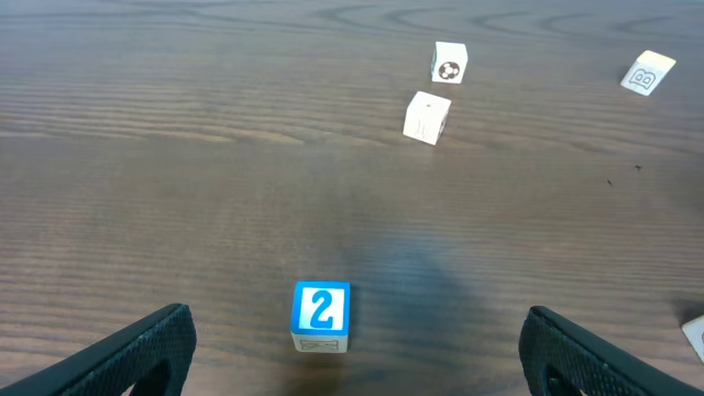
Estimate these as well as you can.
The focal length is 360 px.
**Question:** Need the left-right offset of the cube at (448,65) wrt the fingertips.
(1) left 9 centimeters
(2) right 9 centimeters
**Answer:** 2

**Question:** does the gripper's pointing line pass within 3 centimeters of the block at (321,296)
(1) No
(2) Yes
**Answer:** 1

**Question:** in my own camera frame should I move up or down so I'm pointing straight at the cube at (448,65)
(1) down
(2) up
**Answer:** 2

